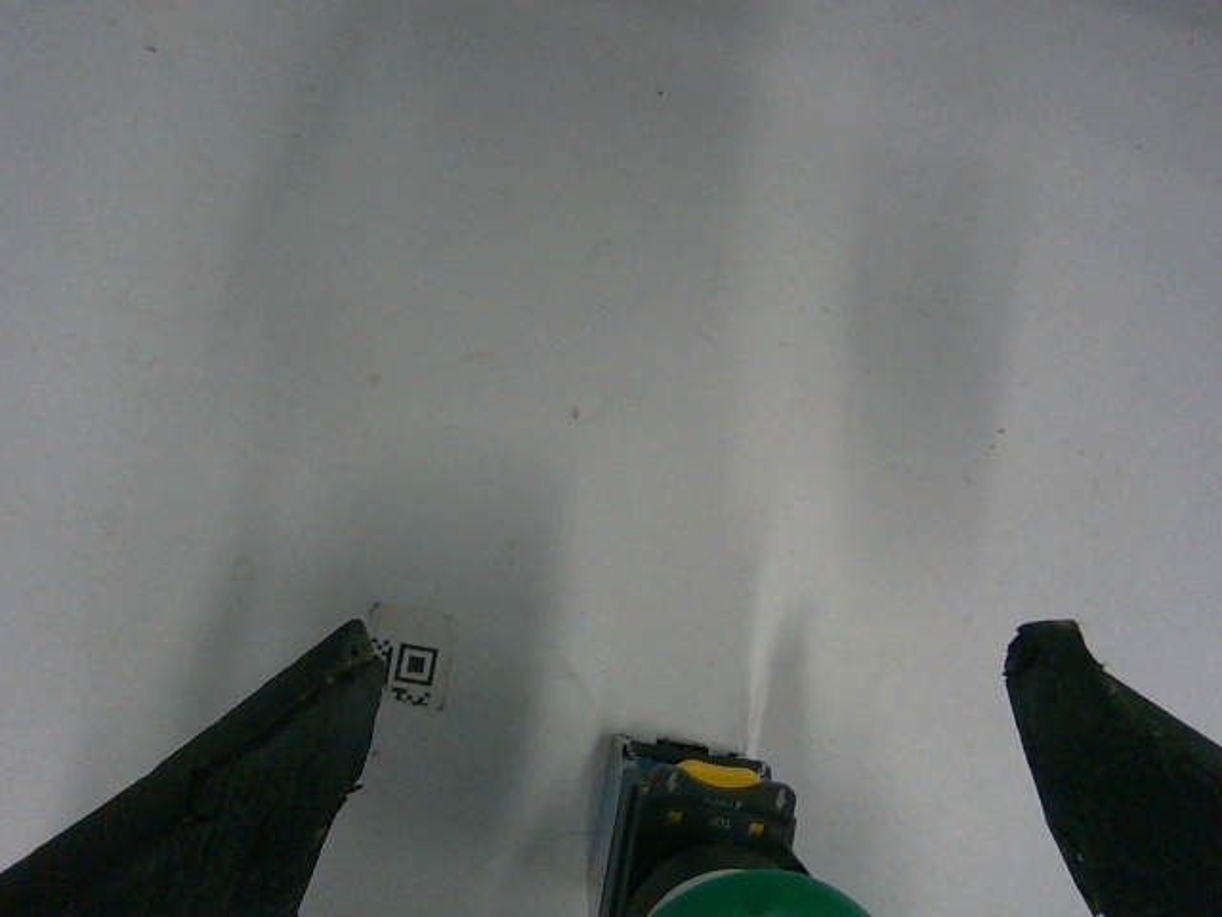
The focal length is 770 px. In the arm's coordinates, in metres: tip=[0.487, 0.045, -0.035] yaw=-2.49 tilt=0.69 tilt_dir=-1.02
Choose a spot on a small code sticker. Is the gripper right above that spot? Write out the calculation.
Small code sticker: pixel (413, 639)
Going straight down, the gripper lands at: (644, 628)
Gap right in the picture ≈ -0.047 m
Gap up in the picture ≈ -0.003 m
Picture right, in the arm's axes = (cos(yaw), sin(yaw)) = (cos(-2.49), sin(-2.49)) = (-0.795, -0.606)
Picture up, in the arm's axes = (-sin(yaw), cos(yaw)) = (0.606, -0.795)
Move = gap right × picture right + gap up × picture up = -0.047 × (-0.795, -0.606) + (-0.003) × (0.606, -0.795) = (0.036, 0.031) m
Goal = tip + move = (0.487, 0.045) + (0.036, 0.031) = (0.523, 0.076) m
Distance to move = √(0.036² + 0.031²) = 0.048 m
Lined up (within 0.02 m)? 0.048 ≥ 0.02, so no
